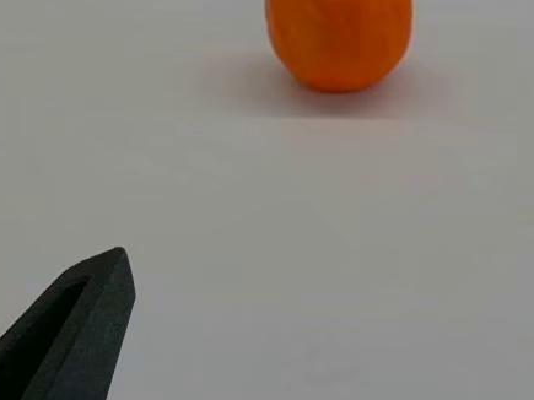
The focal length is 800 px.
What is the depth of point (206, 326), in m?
0.286
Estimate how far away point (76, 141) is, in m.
0.380
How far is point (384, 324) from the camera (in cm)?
28.9
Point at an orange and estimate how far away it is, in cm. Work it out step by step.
Pixel: (338, 12)
Edge pixels: (265, 12), (413, 12)
Apparent size = 413 − 265 = 148 px
Physical size ≈ 7.1 cm
Distance from the camera = focal length × physical size / apparent size = 800 × 7.1 / 148 = 38.4 cm
